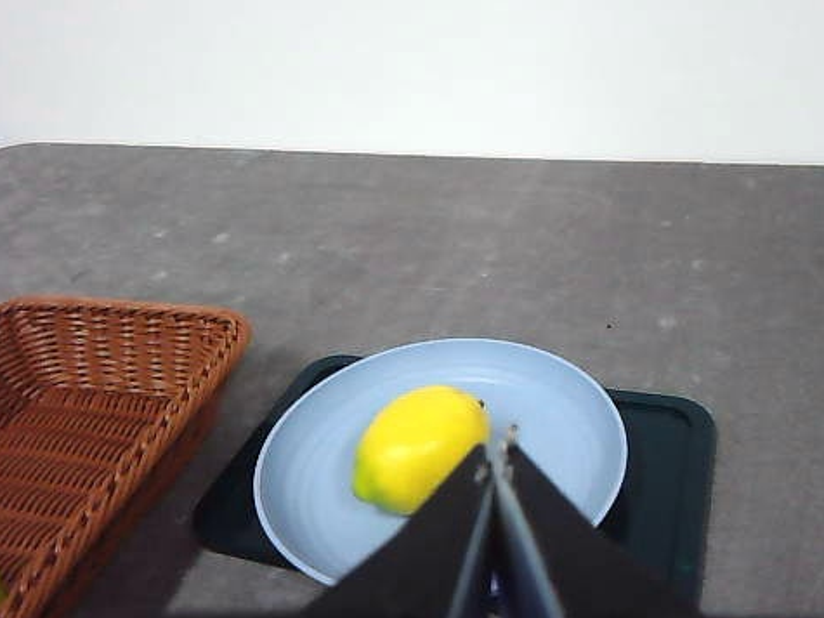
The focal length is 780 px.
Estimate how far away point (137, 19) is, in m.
0.810
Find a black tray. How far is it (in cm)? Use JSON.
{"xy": [660, 514], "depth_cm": 40.1}
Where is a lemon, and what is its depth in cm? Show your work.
Pixel: (424, 433)
Endpoints: (360, 497), (467, 392)
Size in pixels = sqrt((467 - 360)^2 + (497 - 392)^2) = 150 px
Real size: about 7.5 cm
Distance = focal length * real size / size in pixels = 780 * 7.5 / 150 = 39.0 cm
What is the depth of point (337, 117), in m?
0.817
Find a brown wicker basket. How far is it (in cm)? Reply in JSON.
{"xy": [70, 407], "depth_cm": 49.7}
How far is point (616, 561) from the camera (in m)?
0.090
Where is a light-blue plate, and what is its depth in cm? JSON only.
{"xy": [313, 516], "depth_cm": 40.8}
